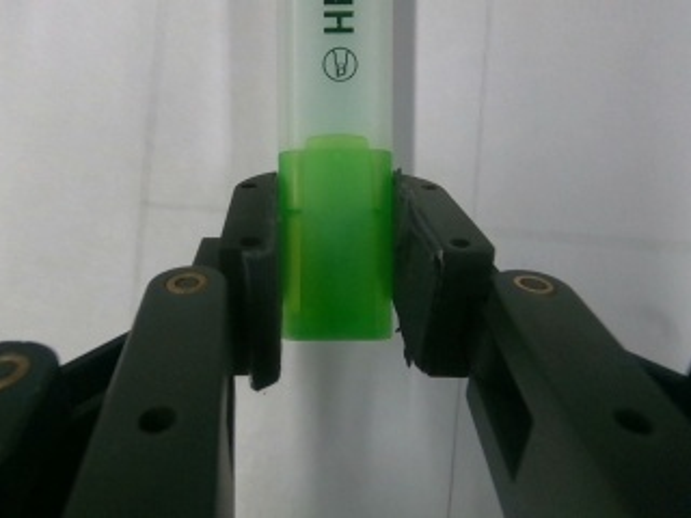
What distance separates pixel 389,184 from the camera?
Maybe 9.1 cm.
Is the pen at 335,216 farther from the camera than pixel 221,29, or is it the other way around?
That's pixel 221,29.
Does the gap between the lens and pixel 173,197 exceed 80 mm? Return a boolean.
True
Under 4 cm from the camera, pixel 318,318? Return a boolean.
False
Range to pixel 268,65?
I'd estimate 13.3 cm.
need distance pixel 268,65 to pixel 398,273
Straight line: 8.0 cm.
